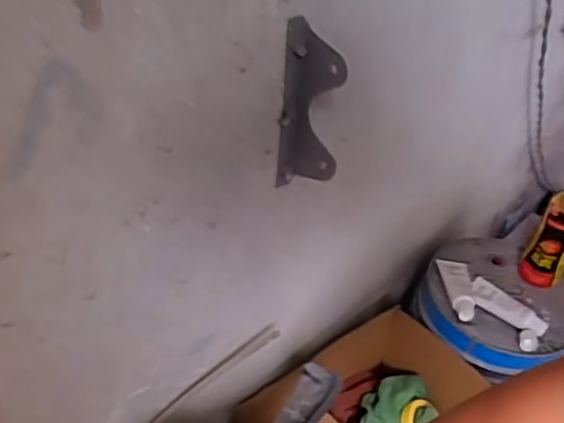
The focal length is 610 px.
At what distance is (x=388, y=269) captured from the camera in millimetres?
1048

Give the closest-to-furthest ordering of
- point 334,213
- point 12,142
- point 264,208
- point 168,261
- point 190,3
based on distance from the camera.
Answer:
1. point 12,142
2. point 190,3
3. point 168,261
4. point 264,208
5. point 334,213

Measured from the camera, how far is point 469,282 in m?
1.01

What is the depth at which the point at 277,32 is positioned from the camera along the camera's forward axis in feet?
1.70

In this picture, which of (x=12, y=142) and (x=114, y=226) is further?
(x=114, y=226)

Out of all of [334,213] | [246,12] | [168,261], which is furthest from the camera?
[334,213]

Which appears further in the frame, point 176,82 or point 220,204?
point 220,204

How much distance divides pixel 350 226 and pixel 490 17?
0.41 m

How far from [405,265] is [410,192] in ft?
0.56

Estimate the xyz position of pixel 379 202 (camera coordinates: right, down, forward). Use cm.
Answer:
(15.1, -1.1, 94.9)

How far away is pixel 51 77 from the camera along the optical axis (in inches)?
15.32

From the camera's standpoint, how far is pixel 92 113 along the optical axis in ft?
1.38

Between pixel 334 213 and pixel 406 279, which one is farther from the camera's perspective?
pixel 406 279

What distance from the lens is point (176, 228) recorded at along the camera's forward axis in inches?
21.14

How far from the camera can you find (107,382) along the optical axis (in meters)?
0.57

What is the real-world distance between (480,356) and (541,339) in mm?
95

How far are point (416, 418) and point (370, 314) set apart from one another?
185 mm

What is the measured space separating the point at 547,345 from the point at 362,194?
371 mm

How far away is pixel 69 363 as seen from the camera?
1.717 feet

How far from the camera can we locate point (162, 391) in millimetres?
655

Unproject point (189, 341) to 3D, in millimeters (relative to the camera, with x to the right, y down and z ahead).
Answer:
(-99, 141, 648)

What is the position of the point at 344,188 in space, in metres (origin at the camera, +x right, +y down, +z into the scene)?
(0.091, -0.031, 0.890)

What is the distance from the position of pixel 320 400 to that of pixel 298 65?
33.6 cm
